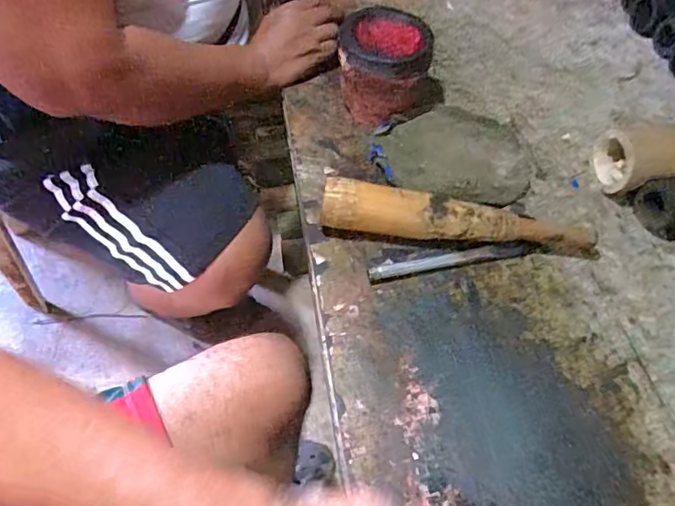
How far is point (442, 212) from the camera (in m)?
0.50
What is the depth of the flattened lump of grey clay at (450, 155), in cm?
59.9
